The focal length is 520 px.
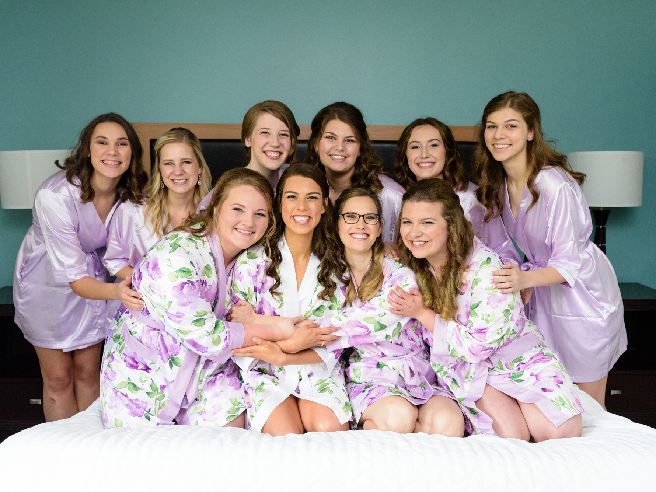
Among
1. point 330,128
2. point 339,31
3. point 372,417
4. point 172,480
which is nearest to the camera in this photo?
point 172,480

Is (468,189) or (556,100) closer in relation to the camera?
(468,189)

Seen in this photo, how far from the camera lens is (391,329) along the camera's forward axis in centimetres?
175

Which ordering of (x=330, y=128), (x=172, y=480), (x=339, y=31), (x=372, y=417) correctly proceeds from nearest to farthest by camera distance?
1. (x=172, y=480)
2. (x=372, y=417)
3. (x=330, y=128)
4. (x=339, y=31)

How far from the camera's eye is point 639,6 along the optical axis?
279cm

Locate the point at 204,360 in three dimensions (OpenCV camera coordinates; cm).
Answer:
(-41, 38, 172)

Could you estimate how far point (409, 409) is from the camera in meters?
1.61

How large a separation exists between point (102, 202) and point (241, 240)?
836 millimetres

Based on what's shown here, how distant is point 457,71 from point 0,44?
2370 mm

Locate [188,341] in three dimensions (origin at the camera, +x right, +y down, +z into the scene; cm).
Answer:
(-43, 30, 161)

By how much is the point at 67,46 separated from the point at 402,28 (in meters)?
1.75

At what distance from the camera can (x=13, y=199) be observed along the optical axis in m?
2.44

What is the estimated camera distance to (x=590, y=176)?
2.58 meters

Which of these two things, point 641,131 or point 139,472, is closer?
point 139,472

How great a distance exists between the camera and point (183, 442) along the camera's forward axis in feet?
4.39

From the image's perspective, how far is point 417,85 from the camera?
2.81m

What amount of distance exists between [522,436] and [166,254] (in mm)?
1259

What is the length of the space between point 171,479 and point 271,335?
569 millimetres

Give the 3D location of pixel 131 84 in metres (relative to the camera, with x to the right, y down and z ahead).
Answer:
(-1.03, -0.85, 2.72)

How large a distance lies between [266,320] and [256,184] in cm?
47

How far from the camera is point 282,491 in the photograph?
4.06 feet

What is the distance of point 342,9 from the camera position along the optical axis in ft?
8.96

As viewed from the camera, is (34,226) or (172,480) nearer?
(172,480)
